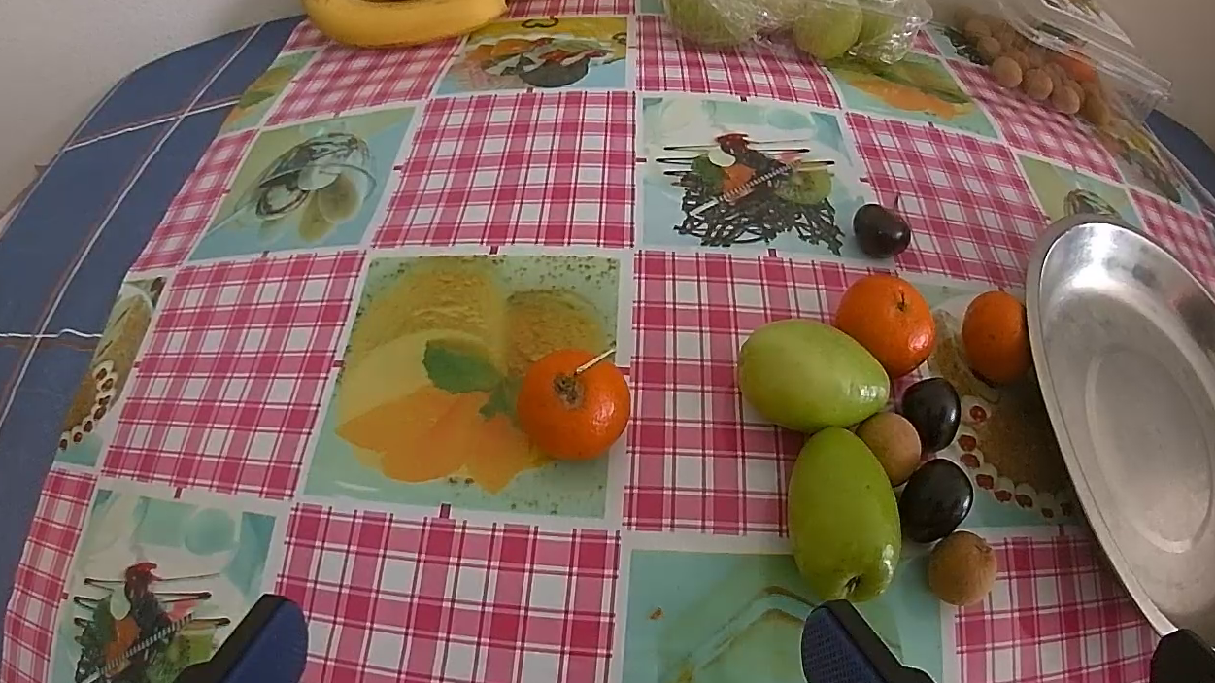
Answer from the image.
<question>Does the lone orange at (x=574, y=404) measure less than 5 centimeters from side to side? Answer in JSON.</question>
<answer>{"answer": true}</answer>
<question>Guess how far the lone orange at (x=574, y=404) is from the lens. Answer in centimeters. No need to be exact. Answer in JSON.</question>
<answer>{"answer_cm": 19}</answer>
